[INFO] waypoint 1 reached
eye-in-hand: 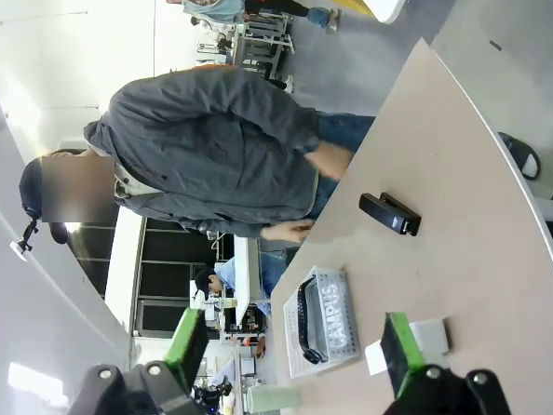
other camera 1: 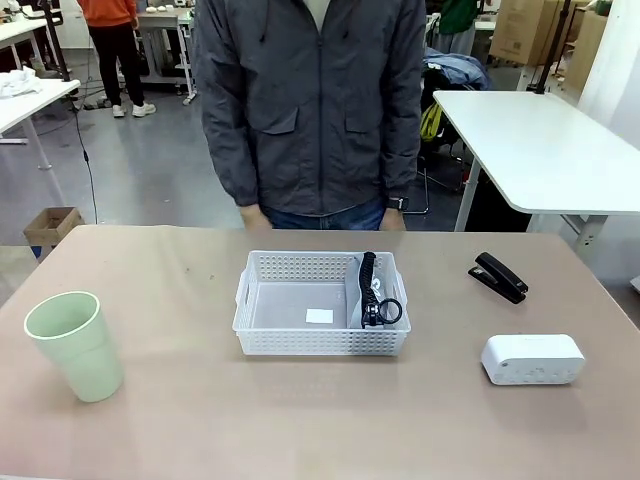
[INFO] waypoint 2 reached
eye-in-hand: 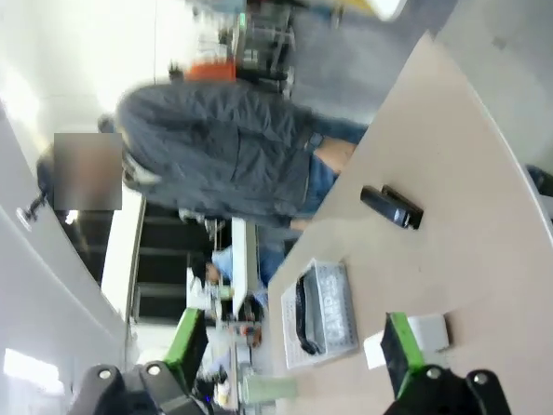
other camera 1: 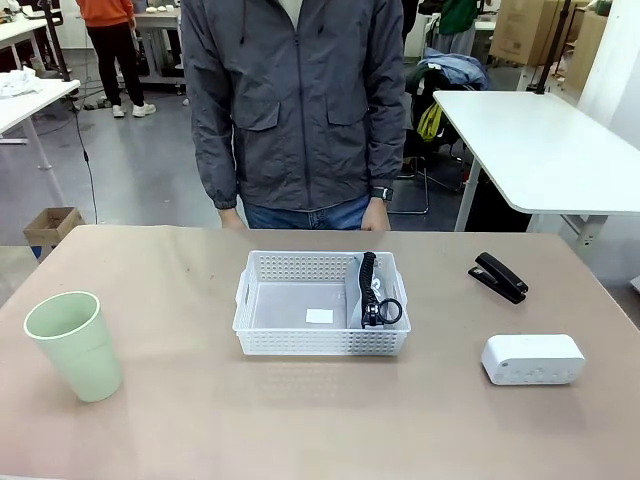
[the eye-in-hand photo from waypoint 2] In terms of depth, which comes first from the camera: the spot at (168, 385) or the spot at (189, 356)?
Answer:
the spot at (168, 385)
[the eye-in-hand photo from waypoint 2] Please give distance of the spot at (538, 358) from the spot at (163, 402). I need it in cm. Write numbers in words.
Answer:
thirty-five centimetres
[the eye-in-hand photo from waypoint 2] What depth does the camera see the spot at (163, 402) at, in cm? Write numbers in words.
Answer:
eight centimetres
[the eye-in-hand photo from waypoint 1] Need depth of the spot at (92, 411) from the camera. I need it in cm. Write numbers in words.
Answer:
seven centimetres
